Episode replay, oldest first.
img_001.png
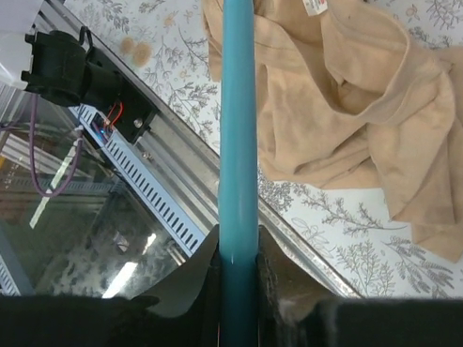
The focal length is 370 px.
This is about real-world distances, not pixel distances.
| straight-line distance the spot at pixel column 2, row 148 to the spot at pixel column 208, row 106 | 21.4 in |
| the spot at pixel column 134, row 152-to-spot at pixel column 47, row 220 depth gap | 4.4 in |
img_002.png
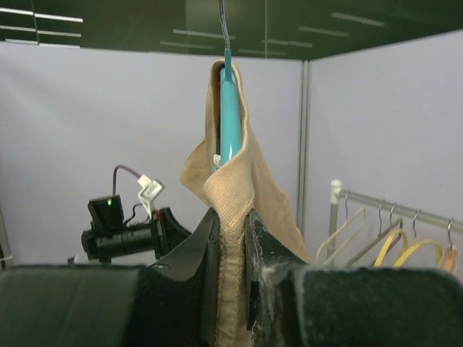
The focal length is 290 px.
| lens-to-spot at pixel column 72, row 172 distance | 33.3 in |
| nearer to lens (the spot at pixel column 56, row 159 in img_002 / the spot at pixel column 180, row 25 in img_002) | the spot at pixel column 56, row 159 in img_002 |
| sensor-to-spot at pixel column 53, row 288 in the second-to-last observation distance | 25.6 in |
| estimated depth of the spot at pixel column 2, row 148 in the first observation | 31.3 in |
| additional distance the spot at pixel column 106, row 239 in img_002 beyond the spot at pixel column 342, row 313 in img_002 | 20.1 in |
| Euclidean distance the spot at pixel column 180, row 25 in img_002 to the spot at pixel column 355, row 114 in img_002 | 48.0 in |
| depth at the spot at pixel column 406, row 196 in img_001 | 12.3 in |
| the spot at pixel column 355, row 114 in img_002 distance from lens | 36.1 in |
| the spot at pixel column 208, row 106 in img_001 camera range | 20.0 in |
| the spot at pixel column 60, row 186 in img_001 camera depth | 26.3 in |
